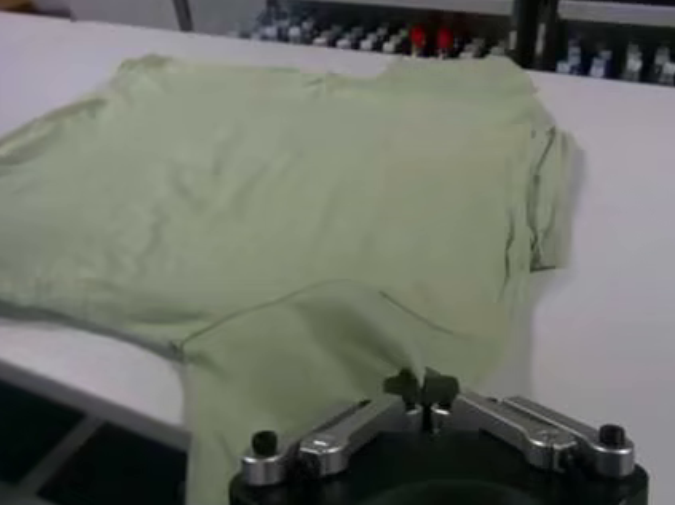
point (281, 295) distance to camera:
374 millimetres
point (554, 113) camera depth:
553 millimetres
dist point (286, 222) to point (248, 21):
1514 millimetres
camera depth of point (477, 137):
507 millimetres
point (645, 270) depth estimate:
359 millimetres
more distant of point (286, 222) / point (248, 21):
point (248, 21)
